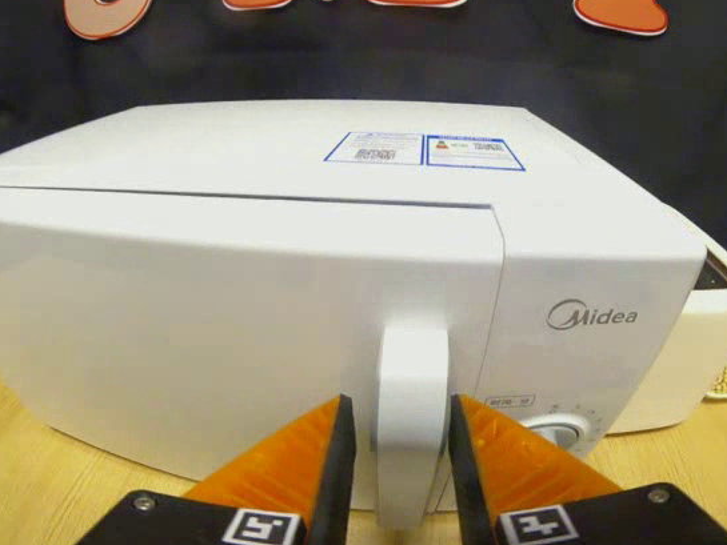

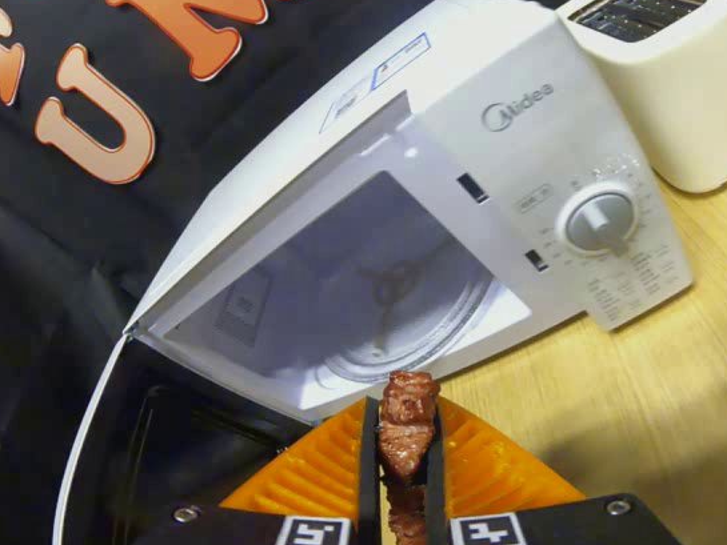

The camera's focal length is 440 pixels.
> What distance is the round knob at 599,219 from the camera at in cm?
19.4 centimetres
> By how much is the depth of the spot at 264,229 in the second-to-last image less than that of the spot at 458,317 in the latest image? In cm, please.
24.9 centimetres
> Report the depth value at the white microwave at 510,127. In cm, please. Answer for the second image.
16.5 centimetres
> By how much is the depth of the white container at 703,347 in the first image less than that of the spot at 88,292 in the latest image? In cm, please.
73.4 centimetres
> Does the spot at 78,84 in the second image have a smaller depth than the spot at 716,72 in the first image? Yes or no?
no
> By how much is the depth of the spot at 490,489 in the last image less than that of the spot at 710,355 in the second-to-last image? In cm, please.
14.3 centimetres
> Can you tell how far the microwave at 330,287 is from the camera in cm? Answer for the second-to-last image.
12.6 centimetres
